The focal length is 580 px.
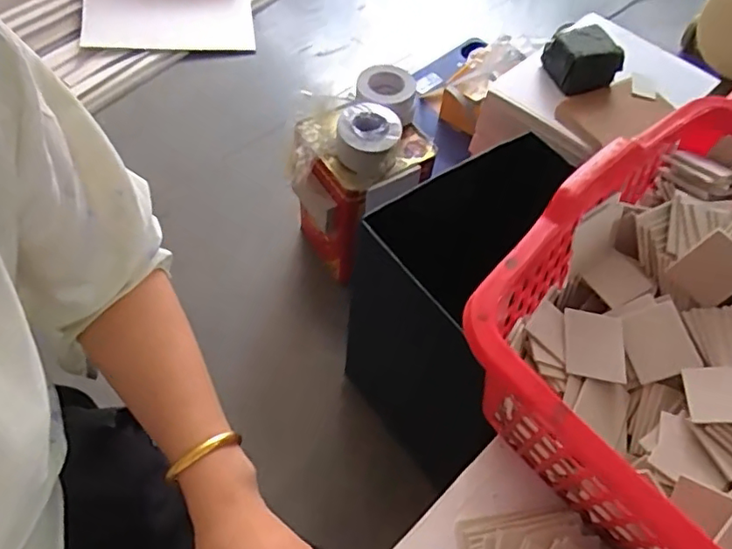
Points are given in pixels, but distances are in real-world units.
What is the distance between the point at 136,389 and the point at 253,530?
0.13 metres

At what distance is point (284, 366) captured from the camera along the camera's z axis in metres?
1.40

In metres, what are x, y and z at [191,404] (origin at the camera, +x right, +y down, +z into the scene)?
(-0.130, 0.097, 0.431)

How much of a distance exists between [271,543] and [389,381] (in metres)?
0.88

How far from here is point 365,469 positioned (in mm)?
1272

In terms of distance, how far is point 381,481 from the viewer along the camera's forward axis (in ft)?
4.08

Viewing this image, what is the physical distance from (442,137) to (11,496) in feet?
4.66

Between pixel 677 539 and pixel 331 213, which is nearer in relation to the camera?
pixel 677 539

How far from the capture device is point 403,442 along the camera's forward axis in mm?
1238

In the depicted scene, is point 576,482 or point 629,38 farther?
point 629,38

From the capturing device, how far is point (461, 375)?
1160 millimetres

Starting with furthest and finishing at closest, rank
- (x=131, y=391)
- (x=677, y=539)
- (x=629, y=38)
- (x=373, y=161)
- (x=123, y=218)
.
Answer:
(x=629, y=38) > (x=373, y=161) > (x=131, y=391) > (x=123, y=218) > (x=677, y=539)

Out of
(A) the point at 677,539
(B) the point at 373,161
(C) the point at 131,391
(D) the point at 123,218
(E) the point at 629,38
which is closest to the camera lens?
(A) the point at 677,539

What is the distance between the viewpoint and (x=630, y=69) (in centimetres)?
137.2

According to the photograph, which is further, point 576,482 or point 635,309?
point 635,309

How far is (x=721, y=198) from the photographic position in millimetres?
465

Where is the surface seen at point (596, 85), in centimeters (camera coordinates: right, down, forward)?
(51.8, -42.6, 131.2)

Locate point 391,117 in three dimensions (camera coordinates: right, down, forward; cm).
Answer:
(5.2, -32.3, 120.0)

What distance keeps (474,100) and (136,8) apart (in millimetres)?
1382

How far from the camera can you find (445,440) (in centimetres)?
118.8

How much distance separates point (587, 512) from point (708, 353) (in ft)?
0.48

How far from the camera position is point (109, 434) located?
1.665 feet

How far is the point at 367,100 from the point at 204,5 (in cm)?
124.6
